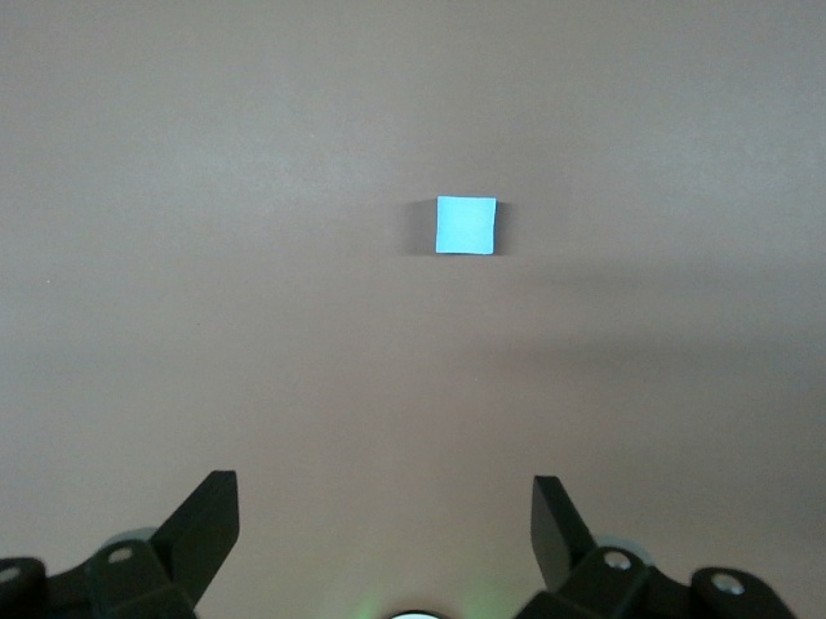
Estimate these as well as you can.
- What left-right and up-down translation of the end effector aligns it with the blue block @ (466, 219), leaving depth alone (centimeters)? Use a full sentence.
- The alignment correction needed for the blue block @ (466, 219) in the end effector's frame is 6.2 cm right and 13.0 cm up.
- How far forward of the tool tip is the blue block @ (466, 219), along the tool axis (centimeters)? Use a full sentence.
- The approach-axis offset between the TCP and the blue block @ (466, 219) is 37.5 cm.
